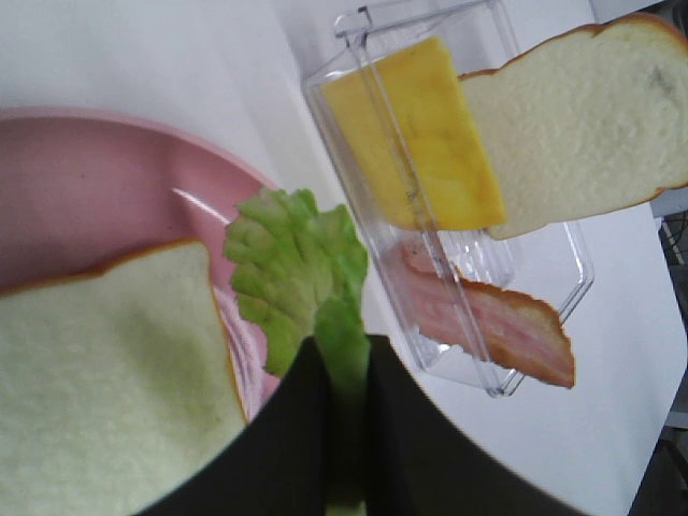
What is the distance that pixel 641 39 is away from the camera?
0.865 ft

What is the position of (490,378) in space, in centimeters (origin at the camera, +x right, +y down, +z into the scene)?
(7.2, 7.0, 25.8)

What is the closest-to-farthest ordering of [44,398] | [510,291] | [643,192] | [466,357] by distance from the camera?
[44,398] < [510,291] < [466,357] < [643,192]

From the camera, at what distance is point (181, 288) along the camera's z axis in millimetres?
180

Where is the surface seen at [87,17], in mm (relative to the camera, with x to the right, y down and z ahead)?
(-95, -81, 200)

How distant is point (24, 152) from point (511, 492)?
16.4 cm

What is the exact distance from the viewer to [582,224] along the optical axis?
462 mm

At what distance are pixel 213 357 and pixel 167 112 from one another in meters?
0.101

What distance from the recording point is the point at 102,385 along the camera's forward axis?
15.6 cm

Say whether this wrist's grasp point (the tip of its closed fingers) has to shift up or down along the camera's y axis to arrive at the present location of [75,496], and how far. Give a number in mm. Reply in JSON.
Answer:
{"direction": "down", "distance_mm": 41}

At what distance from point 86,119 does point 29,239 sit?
0.043 metres

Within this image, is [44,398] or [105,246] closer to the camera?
[44,398]

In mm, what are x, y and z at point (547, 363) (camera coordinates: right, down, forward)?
(86, 54, 224)

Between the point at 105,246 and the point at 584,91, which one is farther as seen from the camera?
the point at 584,91

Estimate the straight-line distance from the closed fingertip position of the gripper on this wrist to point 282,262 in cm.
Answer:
3.4

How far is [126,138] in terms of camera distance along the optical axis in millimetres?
176

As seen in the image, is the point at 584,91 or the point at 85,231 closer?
the point at 85,231

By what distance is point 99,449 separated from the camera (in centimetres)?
15.6

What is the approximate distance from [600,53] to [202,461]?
0.864 feet

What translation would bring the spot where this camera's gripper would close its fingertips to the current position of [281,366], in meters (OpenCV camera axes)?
(-0.016, 0.004, 0.021)

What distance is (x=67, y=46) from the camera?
194 millimetres

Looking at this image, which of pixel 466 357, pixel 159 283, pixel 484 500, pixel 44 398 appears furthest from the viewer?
pixel 466 357

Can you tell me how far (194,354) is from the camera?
0.176 meters

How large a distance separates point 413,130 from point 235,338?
11.3cm

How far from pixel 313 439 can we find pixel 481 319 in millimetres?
184

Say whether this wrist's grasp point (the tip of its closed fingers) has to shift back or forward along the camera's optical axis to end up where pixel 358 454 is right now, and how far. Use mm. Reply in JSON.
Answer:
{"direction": "back", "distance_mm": 19}

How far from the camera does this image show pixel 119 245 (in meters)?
0.190
